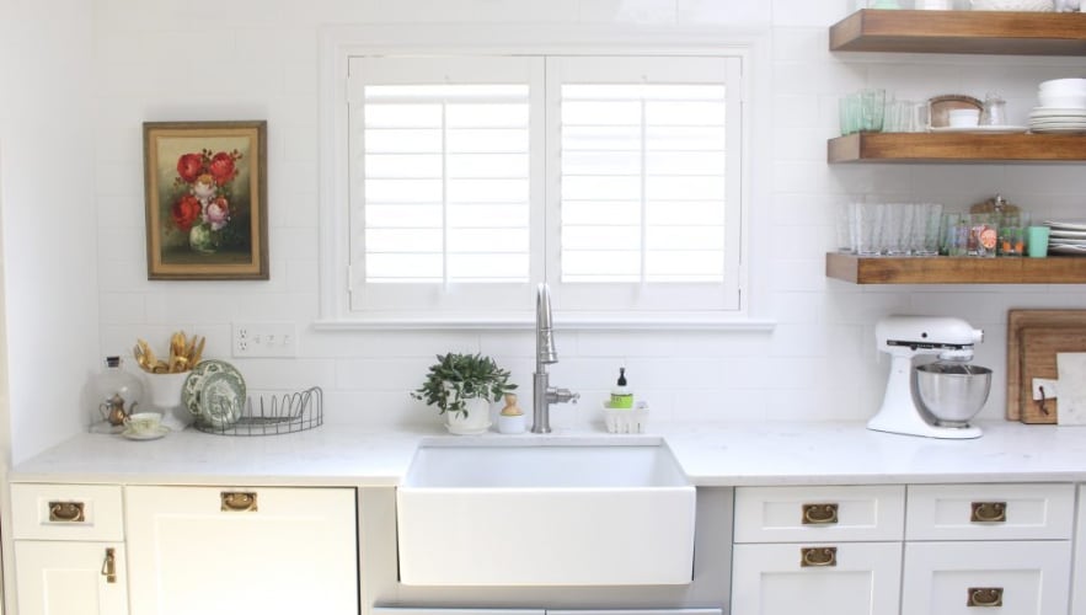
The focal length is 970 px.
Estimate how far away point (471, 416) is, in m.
2.812
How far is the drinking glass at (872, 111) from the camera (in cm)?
274.4
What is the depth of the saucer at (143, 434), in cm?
272.5
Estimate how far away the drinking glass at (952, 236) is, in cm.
277.5
